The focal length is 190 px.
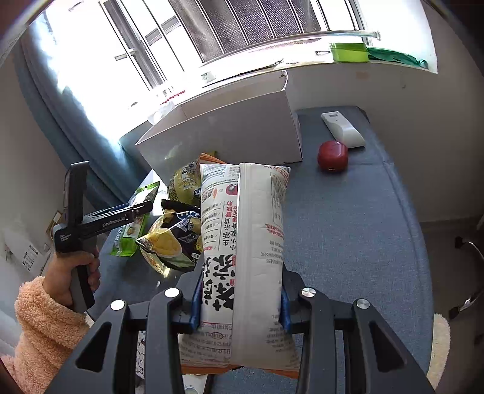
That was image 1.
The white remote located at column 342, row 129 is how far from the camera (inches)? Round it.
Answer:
10
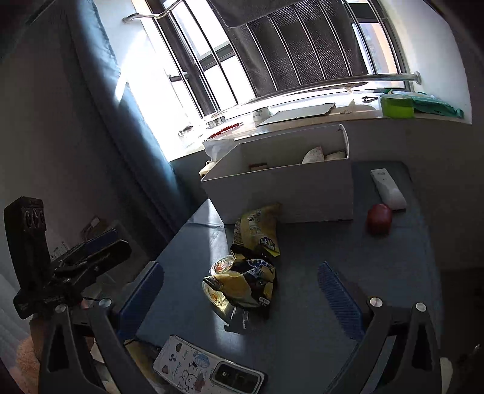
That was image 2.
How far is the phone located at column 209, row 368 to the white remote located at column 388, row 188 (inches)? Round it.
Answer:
16
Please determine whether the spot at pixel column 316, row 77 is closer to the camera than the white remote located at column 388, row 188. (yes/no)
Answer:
No.
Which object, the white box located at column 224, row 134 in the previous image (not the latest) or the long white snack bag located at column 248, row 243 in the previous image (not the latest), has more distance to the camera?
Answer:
white box
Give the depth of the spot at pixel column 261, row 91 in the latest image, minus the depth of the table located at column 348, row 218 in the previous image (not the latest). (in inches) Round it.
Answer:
25
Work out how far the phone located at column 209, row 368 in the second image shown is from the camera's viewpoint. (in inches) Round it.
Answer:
7
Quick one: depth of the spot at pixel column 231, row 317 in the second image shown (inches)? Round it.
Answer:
9
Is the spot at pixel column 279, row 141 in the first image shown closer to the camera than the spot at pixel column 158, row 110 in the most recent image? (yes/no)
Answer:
Yes.
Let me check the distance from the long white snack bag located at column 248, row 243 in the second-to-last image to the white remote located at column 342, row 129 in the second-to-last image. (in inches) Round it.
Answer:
11
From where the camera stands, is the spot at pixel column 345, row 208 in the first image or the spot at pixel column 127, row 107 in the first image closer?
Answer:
spot at pixel column 345, row 208 in the first image
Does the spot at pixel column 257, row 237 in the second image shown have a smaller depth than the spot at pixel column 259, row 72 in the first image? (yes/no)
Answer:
Yes.
